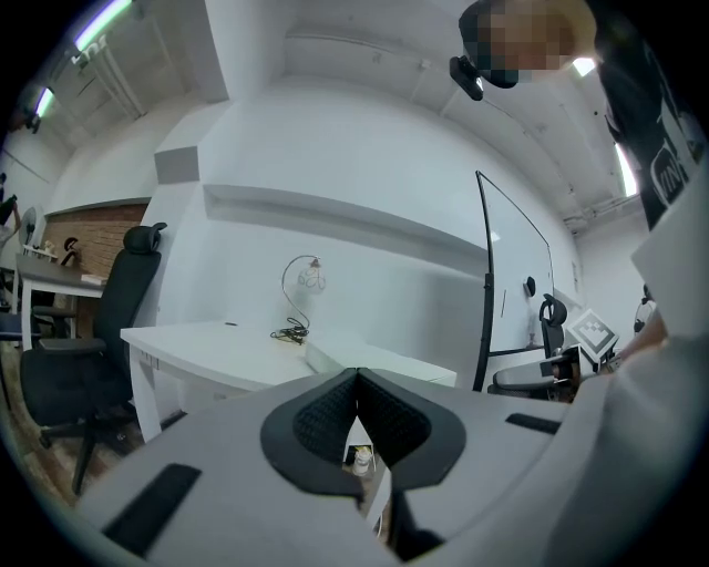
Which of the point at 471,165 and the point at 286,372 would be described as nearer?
the point at 286,372

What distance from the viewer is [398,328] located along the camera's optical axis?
967mm

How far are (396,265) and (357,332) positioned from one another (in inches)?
18.55

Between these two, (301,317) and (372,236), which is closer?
(301,317)

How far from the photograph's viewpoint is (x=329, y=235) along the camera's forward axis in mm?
958

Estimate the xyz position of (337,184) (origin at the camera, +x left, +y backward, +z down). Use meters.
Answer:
(0.094, -0.847, -0.554)

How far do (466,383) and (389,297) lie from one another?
0.94m

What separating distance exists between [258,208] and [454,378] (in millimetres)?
1206

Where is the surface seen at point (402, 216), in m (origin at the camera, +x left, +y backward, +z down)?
(-0.277, -0.898, -0.386)

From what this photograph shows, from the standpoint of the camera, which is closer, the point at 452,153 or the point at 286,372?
the point at 286,372

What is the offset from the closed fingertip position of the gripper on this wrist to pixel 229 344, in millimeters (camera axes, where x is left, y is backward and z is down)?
(403, -333, 142)

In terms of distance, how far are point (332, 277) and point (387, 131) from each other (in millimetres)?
1190

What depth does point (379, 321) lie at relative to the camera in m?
0.95

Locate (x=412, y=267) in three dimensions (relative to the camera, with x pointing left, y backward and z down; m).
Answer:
(-0.375, -1.036, -0.105)

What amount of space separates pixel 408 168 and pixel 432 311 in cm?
97.3

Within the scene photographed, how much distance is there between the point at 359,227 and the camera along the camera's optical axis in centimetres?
100.1

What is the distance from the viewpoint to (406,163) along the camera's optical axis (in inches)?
38.38

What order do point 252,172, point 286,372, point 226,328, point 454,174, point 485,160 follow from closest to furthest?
point 286,372 → point 226,328 → point 252,172 → point 454,174 → point 485,160

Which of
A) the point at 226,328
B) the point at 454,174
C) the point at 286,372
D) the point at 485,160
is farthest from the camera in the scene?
the point at 485,160

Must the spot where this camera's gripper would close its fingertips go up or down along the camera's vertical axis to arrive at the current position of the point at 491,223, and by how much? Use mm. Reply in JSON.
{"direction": "up", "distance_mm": 340}

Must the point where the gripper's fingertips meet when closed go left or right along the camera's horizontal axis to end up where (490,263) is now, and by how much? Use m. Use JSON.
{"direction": "right", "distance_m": 0.569}

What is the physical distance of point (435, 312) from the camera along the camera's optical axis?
1.03m

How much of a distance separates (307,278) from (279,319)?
0.30 m

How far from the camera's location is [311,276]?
743mm

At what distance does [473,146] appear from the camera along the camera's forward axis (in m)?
1.24

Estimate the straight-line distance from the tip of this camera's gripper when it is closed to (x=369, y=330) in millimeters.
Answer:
854

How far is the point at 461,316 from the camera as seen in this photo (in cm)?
106.8
